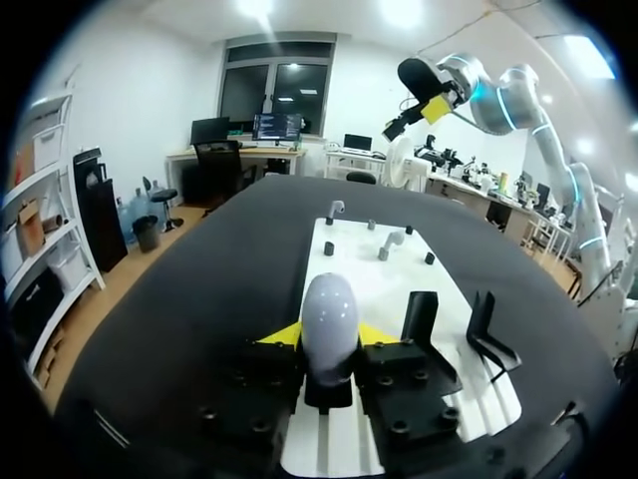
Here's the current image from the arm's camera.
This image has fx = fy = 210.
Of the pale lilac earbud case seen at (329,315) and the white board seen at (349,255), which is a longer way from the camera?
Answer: The white board.
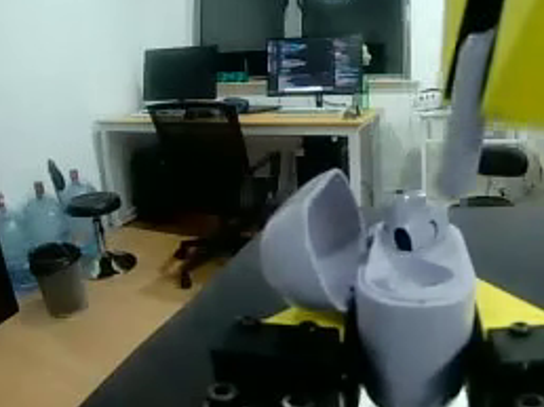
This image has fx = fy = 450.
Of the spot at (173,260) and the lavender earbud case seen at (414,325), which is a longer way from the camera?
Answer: The spot at (173,260).
